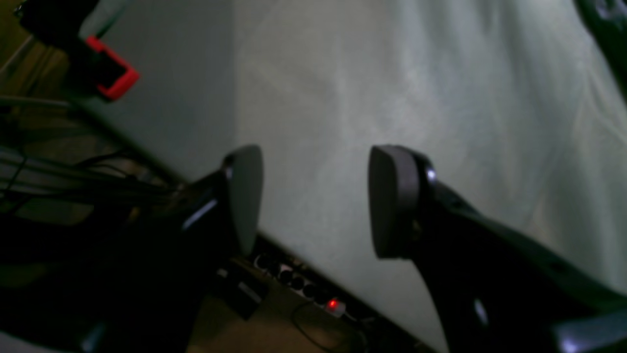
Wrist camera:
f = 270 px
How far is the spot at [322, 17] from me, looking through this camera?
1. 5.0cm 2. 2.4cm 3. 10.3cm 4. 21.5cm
4. 21.5cm

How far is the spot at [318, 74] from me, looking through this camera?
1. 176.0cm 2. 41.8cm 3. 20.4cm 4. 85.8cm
3. 20.4cm

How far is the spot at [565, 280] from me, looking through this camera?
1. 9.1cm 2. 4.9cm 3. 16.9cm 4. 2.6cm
2. 4.9cm

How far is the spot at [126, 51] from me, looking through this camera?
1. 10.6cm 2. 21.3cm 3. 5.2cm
2. 21.3cm

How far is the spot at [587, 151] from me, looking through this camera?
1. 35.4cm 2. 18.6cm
2. 18.6cm

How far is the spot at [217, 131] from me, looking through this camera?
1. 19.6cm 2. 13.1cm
1. 19.6cm

